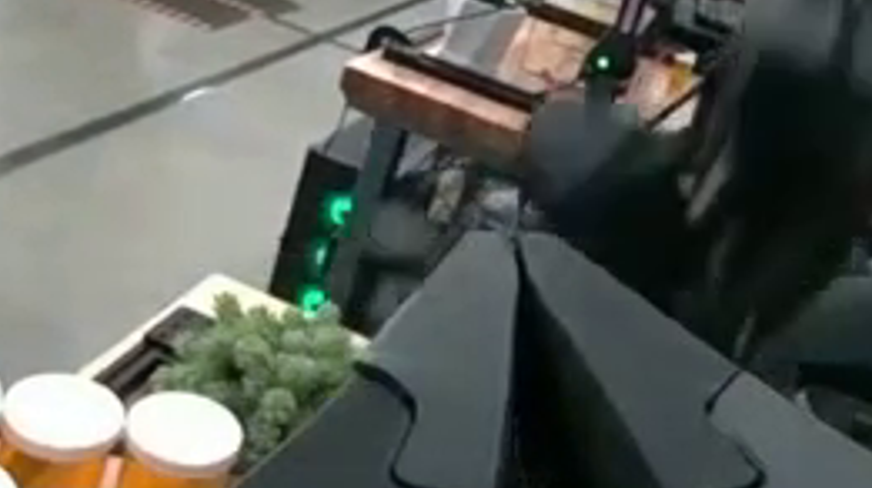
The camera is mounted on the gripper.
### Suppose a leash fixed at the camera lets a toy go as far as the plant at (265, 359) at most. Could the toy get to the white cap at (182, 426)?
Yes.

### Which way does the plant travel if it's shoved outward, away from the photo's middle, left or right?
Left.

